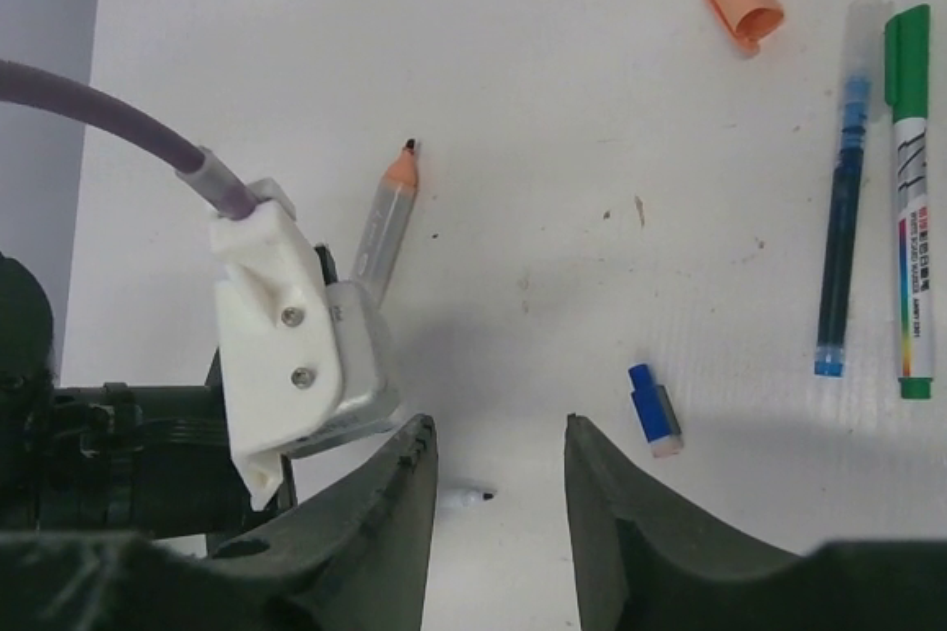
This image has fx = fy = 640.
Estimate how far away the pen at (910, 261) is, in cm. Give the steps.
Actual size ≈ 13.8 cm
Edges: (907, 12), (912, 398)
Size in pixels = √((912 - 907)² + (398 - 12)²) = 386 px
Depth = focal length × actual size / size in pixels = 640 × 13.8 / 386 = 22.9 cm
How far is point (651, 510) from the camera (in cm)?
9.1
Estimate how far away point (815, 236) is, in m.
0.246
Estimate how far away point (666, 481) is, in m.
0.272
